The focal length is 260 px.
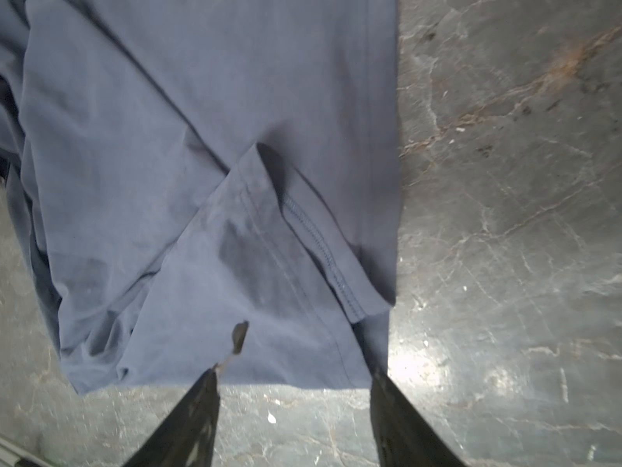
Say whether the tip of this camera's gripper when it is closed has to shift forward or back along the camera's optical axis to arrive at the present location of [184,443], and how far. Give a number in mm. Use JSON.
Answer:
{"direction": "back", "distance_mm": 30}

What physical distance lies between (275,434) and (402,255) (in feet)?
0.588

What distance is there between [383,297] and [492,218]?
0.257 ft

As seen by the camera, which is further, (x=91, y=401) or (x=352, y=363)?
(x=91, y=401)

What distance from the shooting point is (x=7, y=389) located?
0.417 meters

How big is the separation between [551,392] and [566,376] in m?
0.012

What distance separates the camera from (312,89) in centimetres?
18.3

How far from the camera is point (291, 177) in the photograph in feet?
0.630

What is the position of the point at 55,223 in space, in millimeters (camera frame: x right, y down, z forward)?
(-263, -10, 256)

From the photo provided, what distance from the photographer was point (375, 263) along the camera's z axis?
0.179 metres

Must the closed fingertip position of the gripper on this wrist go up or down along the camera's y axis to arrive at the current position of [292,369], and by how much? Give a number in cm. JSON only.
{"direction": "down", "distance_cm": 5.2}

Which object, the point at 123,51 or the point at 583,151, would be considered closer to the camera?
the point at 583,151

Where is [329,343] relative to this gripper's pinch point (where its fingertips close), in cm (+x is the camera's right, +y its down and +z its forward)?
(1.8, 2.6, 9.9)

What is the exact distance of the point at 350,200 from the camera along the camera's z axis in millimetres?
181

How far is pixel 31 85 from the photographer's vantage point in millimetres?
237

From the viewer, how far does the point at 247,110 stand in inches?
7.89

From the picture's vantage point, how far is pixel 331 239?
18.7cm

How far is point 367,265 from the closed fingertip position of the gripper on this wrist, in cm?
10.1

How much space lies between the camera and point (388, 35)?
165mm

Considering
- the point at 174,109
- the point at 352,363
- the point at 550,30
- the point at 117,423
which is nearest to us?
the point at 550,30

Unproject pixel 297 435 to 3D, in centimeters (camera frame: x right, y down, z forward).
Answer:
(-1.1, 15.5, 21.6)

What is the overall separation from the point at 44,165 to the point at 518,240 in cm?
39.2

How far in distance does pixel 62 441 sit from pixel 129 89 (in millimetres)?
467

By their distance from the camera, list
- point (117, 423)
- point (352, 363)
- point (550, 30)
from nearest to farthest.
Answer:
point (550, 30), point (352, 363), point (117, 423)

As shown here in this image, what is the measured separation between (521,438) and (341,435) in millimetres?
114

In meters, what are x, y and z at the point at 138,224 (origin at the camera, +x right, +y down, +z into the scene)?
(-0.158, -0.008, 0.233)
